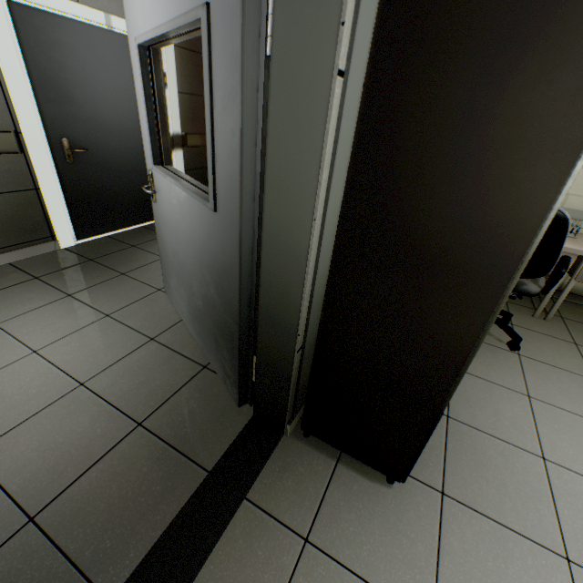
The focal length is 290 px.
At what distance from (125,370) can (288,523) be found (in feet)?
4.32

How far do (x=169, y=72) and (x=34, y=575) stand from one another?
4638 millimetres

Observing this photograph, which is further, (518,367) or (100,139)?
(100,139)

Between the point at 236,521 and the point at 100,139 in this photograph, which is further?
the point at 100,139

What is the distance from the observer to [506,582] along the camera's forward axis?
1156 millimetres

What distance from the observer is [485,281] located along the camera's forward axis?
0.84 meters

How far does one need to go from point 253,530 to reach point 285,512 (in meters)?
0.15

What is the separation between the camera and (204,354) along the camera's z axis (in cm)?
206

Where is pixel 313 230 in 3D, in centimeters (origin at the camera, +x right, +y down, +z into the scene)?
(8, -21, 100)

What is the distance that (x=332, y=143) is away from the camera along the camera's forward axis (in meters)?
0.90

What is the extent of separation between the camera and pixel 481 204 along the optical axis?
0.77 meters

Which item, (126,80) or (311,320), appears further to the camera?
(126,80)

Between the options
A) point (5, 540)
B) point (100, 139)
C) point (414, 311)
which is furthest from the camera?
point (100, 139)

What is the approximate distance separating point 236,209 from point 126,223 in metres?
3.37

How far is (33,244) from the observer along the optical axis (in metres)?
3.00

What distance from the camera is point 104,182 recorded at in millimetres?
3406

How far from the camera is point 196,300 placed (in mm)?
1868

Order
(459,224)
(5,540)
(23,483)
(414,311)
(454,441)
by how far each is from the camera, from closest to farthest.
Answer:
1. (459,224)
2. (414,311)
3. (5,540)
4. (23,483)
5. (454,441)

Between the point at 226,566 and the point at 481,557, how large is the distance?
105cm

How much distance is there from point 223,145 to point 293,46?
0.41 m

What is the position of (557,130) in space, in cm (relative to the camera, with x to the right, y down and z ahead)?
(59, -36, 65)

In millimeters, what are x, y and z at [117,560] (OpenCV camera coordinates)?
(-654, 1015, 1099)

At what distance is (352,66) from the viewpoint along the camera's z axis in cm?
81
